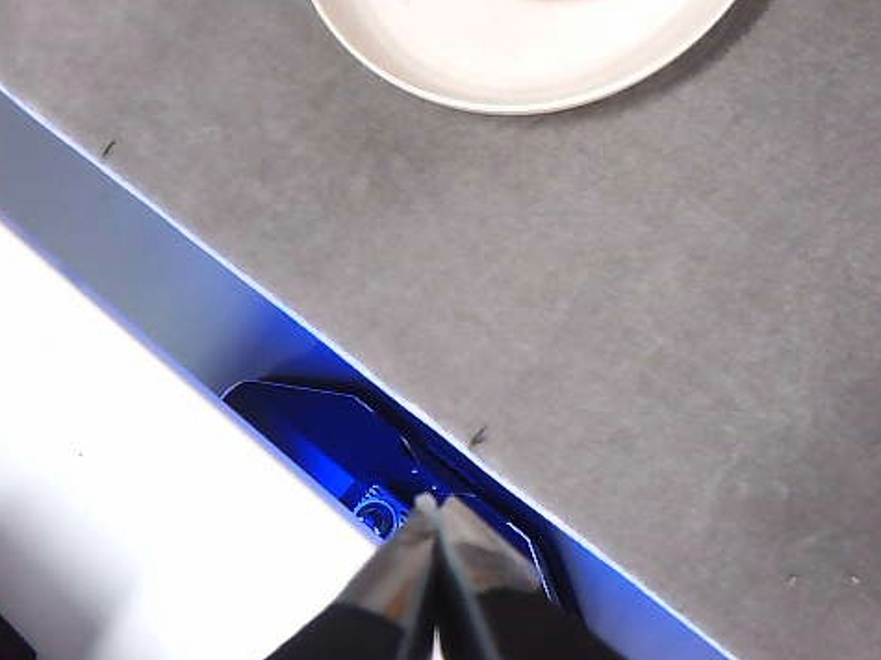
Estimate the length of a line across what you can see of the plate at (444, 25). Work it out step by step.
Real span ≈ 16.3 cm
Opposite edges: (321, 18), (720, 18)
Span in pixels = 720 - 321 = 399 px
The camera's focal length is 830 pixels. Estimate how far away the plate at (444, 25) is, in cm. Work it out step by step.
Depth = focal length · real span / span in pixels = 830 · 16.3 / 399 = 33.9 cm
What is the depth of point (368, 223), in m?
0.360
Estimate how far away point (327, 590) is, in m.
0.340
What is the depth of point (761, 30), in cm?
34.1
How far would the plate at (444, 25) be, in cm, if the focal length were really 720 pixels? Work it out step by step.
Depth = focal length · real span / span in pixels = 720 · 16.3 / 399 = 29.4 cm
